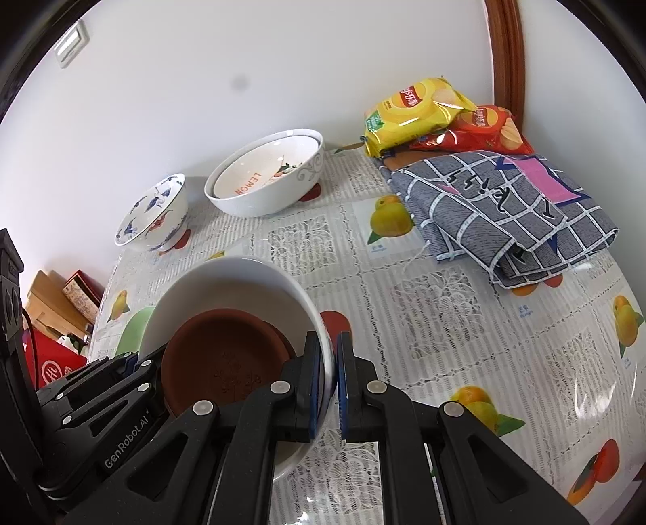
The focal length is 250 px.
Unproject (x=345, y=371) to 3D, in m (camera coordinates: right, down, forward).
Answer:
(0.006, 0.035, 0.085)

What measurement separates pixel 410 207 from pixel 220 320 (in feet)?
0.746

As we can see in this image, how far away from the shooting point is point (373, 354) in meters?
0.204

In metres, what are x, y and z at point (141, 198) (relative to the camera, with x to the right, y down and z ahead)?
(-0.390, -0.162, 0.394)

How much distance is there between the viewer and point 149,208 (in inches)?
16.18

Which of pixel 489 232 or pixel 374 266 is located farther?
pixel 374 266

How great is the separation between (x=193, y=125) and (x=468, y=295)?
1.671 feet

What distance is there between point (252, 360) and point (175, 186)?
0.447 metres

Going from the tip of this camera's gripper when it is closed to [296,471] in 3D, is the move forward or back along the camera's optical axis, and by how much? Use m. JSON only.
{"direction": "forward", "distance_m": 0.030}

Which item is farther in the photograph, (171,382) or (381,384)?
(171,382)

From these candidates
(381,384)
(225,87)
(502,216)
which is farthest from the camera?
(225,87)

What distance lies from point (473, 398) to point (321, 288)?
0.590 feet

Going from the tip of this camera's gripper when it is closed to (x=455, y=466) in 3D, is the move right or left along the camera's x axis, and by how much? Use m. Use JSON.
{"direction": "right", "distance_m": 0.031}

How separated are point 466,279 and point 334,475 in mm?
213

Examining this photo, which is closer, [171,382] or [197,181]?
[171,382]

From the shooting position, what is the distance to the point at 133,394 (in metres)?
0.074

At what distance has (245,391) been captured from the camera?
0.113m

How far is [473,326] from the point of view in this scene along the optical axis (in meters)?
0.192

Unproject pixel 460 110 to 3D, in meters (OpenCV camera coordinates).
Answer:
(0.181, -0.225, 0.249)

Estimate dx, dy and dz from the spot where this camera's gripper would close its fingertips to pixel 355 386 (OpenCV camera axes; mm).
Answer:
(8, 2, -50)

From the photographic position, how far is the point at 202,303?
140mm

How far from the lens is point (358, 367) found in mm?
90

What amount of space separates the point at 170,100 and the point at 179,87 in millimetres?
30

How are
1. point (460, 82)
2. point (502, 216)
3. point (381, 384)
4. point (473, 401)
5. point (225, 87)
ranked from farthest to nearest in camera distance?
1. point (460, 82)
2. point (225, 87)
3. point (502, 216)
4. point (473, 401)
5. point (381, 384)

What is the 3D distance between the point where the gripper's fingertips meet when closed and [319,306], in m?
0.116

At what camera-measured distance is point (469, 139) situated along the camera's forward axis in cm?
28.8

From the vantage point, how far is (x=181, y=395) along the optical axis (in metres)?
0.099
